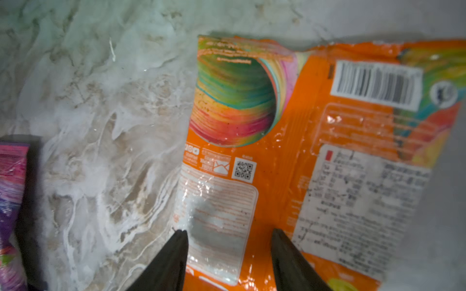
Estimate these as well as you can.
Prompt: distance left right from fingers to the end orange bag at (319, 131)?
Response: About 4.5 centimetres to the right, I think.

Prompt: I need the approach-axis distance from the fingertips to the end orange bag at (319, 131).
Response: Close to 1.5 centimetres.

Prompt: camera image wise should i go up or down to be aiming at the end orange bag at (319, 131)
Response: It's up.

